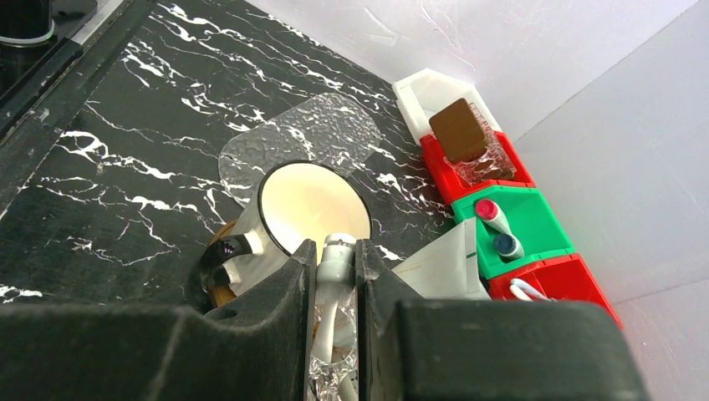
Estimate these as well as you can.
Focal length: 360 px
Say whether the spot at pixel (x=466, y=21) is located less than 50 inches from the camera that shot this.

yes

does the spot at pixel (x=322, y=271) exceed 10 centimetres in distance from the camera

yes

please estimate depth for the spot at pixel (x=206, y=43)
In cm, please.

46.5

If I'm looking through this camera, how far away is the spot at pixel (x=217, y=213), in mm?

345

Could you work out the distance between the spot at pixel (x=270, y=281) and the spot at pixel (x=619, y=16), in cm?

77.2

